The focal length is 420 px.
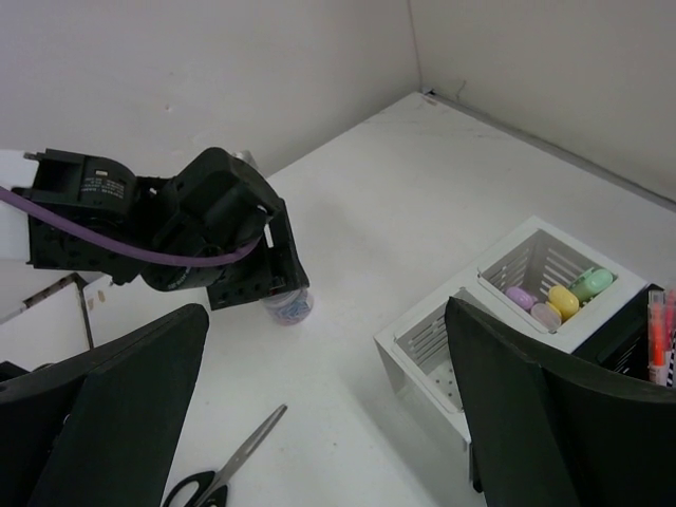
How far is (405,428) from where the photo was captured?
0.413 m

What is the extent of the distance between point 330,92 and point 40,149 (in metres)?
0.462

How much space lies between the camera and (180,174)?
1.004 ft

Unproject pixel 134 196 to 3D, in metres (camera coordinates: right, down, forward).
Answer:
(-0.149, -0.043, 0.300)

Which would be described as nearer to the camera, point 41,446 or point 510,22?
point 41,446

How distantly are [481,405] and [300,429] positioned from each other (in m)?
0.364

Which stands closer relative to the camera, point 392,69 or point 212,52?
point 212,52

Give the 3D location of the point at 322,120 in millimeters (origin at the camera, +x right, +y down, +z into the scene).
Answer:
(-32, -253, 777)

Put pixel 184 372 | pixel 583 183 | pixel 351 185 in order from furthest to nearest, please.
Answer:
pixel 351 185 > pixel 583 183 > pixel 184 372

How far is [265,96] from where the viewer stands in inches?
27.52

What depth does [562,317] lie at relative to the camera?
0.314 metres

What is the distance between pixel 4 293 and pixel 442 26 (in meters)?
0.840

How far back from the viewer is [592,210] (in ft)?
1.716

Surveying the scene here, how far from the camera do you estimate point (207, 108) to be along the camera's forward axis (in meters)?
0.660

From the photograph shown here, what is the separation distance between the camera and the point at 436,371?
0.418 meters

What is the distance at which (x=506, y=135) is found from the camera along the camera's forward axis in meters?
0.655

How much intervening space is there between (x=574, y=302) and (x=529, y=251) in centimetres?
8.3

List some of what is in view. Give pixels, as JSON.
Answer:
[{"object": "white organizer", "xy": [417, 364]}]
